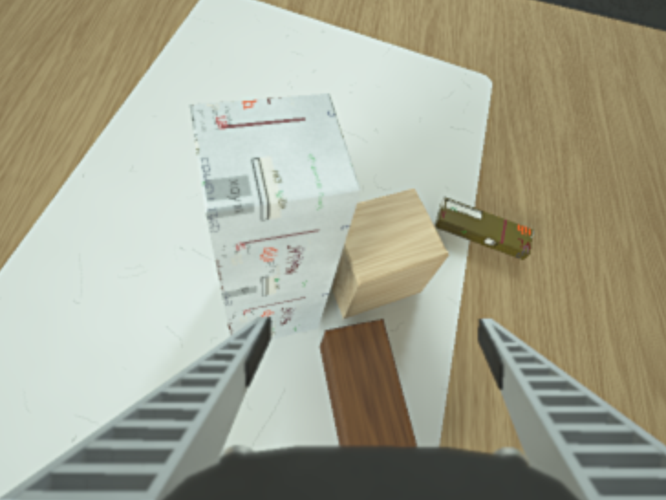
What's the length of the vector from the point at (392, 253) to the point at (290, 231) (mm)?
88
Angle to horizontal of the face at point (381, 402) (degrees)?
0
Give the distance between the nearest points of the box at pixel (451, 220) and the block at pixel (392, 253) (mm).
27
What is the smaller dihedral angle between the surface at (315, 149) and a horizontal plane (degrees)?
0
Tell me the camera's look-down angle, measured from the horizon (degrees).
64
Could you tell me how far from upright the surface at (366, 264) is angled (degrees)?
90
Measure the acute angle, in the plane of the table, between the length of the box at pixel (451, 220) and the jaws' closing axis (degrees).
17
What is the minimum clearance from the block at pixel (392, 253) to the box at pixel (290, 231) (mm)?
11
